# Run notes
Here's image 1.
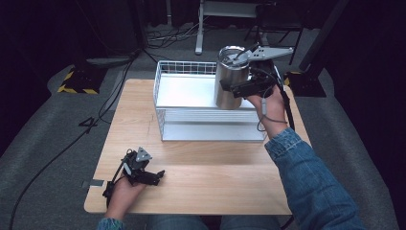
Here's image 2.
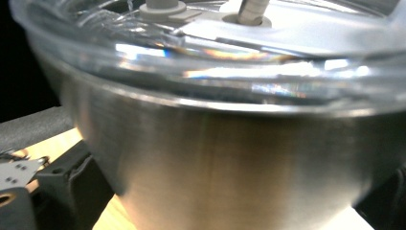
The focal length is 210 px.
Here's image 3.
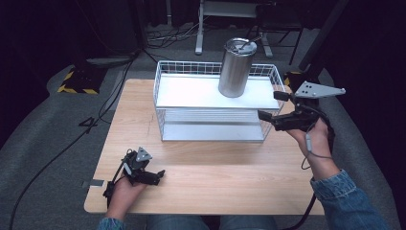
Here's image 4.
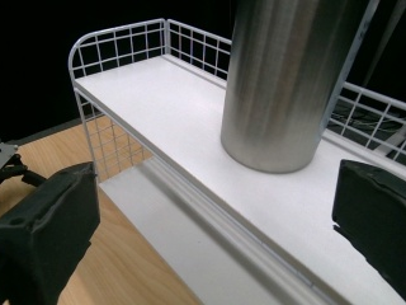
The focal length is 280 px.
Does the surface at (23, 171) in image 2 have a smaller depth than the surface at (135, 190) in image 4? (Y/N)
Y.

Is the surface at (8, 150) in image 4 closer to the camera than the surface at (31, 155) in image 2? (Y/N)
Y.

